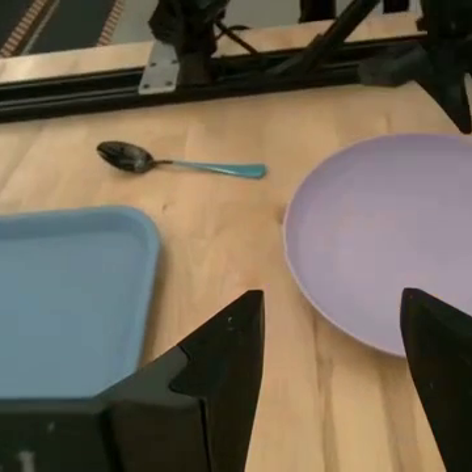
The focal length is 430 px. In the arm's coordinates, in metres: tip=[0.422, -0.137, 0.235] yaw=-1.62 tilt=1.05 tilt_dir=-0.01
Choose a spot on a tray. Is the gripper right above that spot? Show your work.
Tray: pixel (12, 294)
Going straight down, the gripper lands: below the image
Offset right in the image ≈ -0.305 m
Offset up in the image ≈ 0.172 m
Image right, in the arm's axes = (cos(yaw), sin(yaw)) = (cos(-1.62), sin(-1.62)) = (-0.049, -0.999)
Image up, in the arm's axes = (-sin(yaw), cos(yaw)) = (0.999, -0.049)
Move = offset right × image right + offset up × image up = -0.305 × (-0.049, -0.999) + 0.172 × (0.999, -0.049) = (0.187, 0.296) m
Target = tip + move = (0.422, -0.137) + (0.187, 0.296) = (0.609, 0.159) m
Length of the move = √(0.187² + 0.296²) = 0.350 m
Lined up (within 0.02 m)? 0.350 ≥ 0.02, so no
